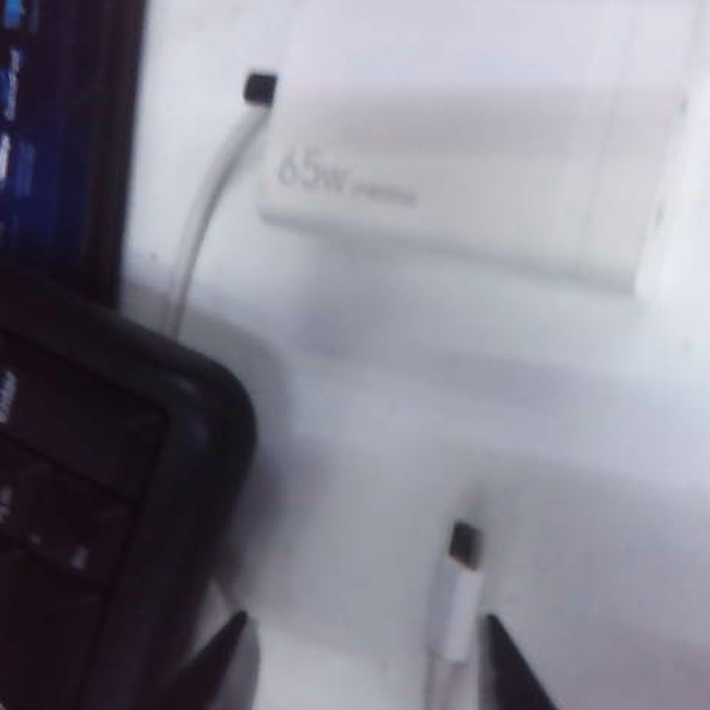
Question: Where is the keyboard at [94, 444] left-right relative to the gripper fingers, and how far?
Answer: It's 5.2 centimeters to the left.

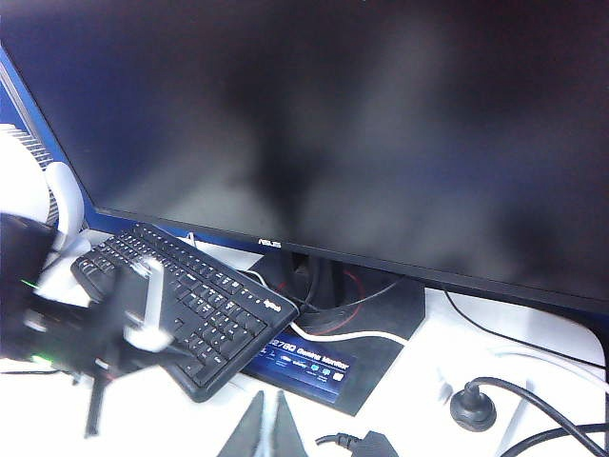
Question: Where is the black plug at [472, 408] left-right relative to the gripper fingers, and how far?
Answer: It's 14.3 centimeters to the right.

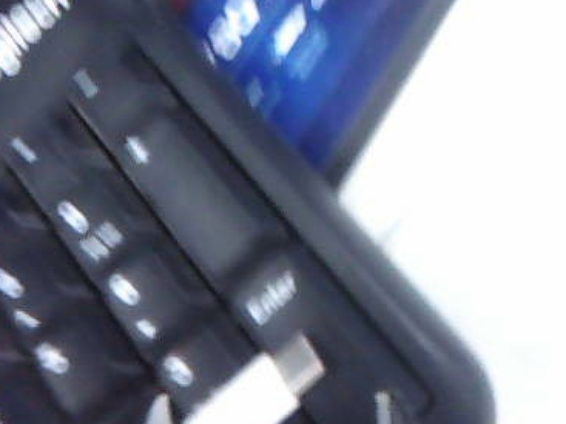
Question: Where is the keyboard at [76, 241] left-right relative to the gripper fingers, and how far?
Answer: It's 4.4 centimeters to the left.

